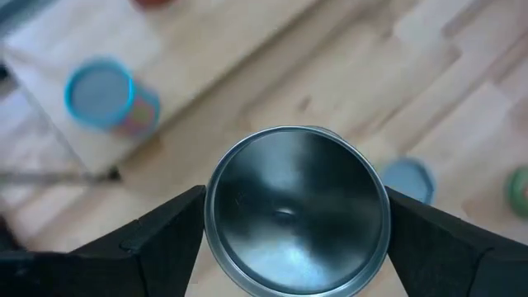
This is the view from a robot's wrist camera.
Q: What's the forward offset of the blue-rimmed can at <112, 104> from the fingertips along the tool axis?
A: approximately 13.3 centimetres
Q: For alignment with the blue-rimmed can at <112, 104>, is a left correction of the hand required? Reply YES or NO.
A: YES
